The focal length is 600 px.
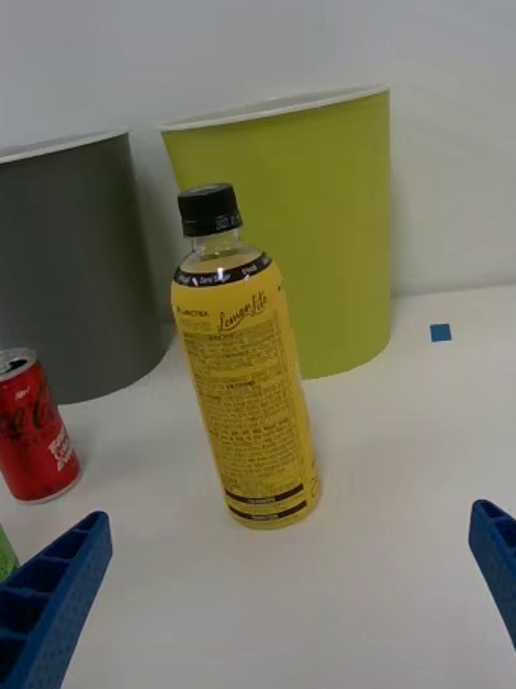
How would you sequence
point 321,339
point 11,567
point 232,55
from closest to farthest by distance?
point 11,567
point 321,339
point 232,55

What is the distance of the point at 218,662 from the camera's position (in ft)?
0.98

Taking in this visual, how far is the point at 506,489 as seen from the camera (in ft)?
1.20

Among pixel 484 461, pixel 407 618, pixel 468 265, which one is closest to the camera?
pixel 407 618

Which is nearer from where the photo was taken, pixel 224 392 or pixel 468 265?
pixel 224 392

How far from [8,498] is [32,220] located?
222 millimetres

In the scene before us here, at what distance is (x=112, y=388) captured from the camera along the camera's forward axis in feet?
1.94

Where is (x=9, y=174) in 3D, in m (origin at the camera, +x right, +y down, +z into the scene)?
(-0.193, -0.132, 0.473)

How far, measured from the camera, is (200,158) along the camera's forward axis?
1.504 feet

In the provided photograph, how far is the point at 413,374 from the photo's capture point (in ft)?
1.68

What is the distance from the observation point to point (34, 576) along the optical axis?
0.427 ft

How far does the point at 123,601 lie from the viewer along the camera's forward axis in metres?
0.35

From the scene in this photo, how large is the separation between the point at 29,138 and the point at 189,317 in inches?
17.38

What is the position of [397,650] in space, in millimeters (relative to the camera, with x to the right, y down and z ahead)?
(68, 149, 283)

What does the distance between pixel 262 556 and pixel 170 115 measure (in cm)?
45.8

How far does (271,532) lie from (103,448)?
7.48 inches

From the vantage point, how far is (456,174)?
606 millimetres

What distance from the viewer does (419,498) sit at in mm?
373

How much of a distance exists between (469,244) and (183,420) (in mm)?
365

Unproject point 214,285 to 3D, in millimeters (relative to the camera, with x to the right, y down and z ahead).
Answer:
(-22, -30, 309)

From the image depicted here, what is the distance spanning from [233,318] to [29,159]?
265 mm

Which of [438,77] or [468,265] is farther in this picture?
[468,265]
